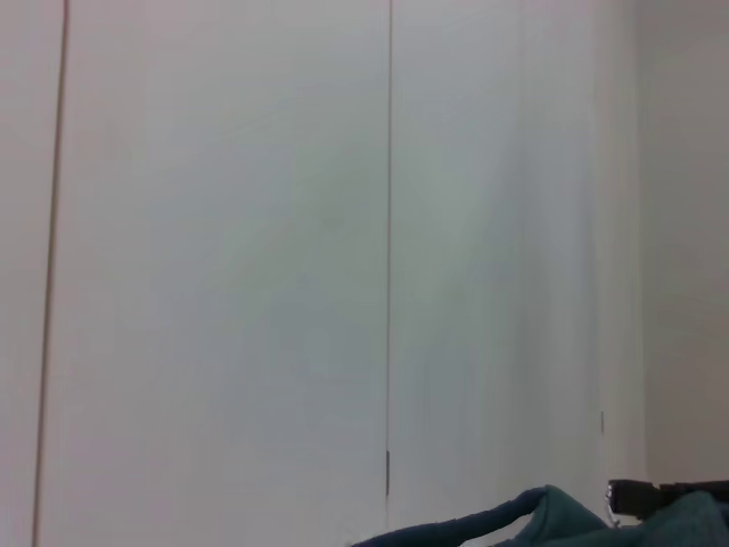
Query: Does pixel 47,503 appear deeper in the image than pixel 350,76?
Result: Nope.
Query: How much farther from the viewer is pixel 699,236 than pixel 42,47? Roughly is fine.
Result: 118 cm.
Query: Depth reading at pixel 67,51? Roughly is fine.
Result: 44 cm.
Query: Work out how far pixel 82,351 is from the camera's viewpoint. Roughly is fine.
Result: 43 cm.
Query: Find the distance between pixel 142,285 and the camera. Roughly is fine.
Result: 47 cm.
